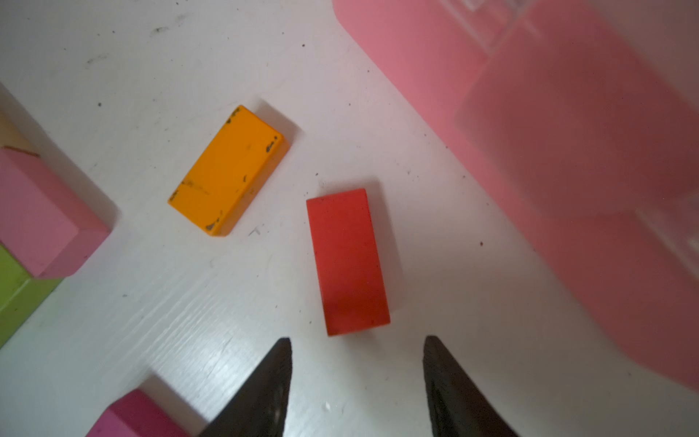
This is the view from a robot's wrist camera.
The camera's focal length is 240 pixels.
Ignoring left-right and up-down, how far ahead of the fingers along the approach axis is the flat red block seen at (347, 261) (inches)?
1.2
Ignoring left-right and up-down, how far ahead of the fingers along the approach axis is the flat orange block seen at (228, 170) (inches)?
2.2
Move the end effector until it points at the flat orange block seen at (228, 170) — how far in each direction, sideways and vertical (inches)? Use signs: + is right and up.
[-2.5, 2.0]
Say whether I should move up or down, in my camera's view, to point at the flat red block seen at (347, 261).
up
